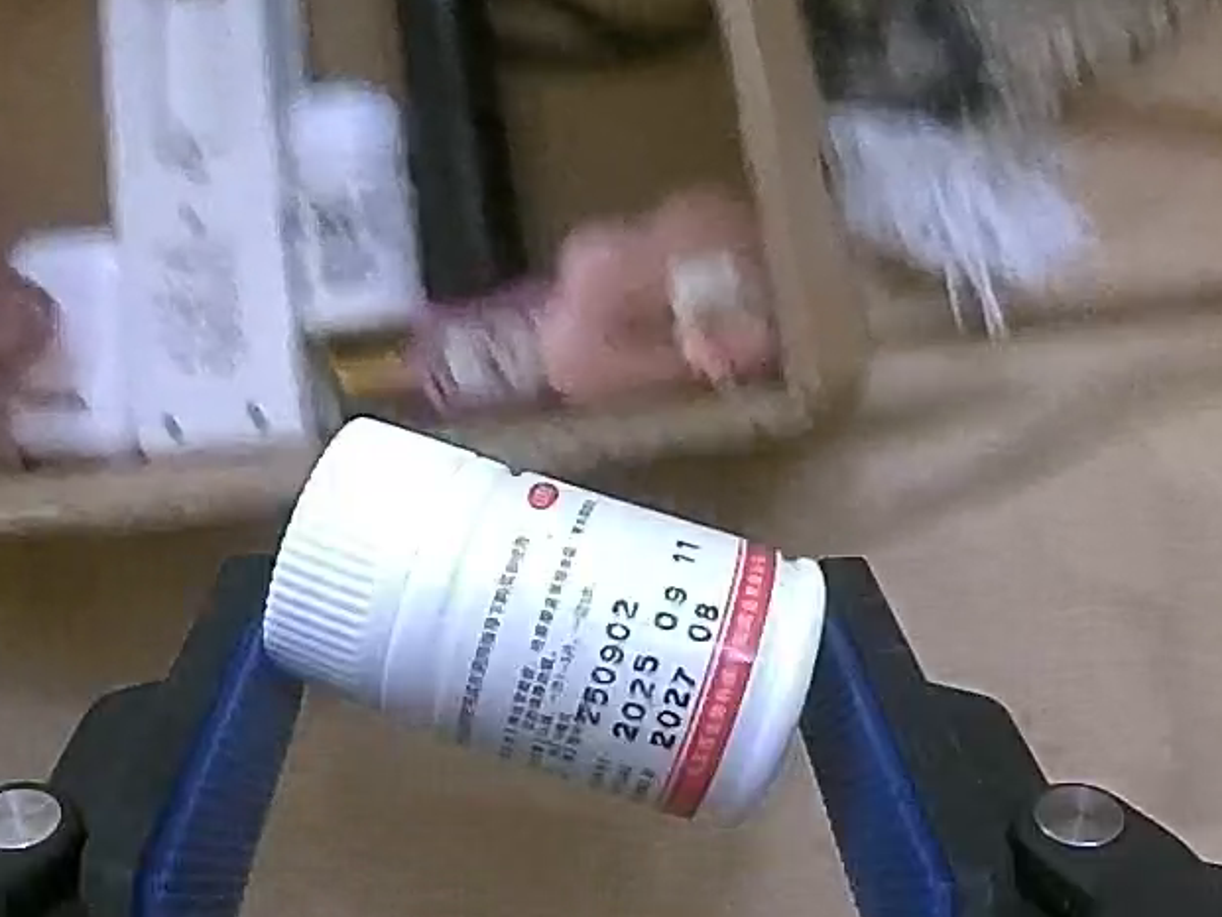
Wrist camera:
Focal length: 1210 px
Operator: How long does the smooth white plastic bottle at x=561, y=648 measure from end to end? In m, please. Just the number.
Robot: 0.048
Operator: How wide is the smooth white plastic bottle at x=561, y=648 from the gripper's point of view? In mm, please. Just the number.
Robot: 25
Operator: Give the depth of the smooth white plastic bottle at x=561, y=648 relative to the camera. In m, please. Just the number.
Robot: 0.100
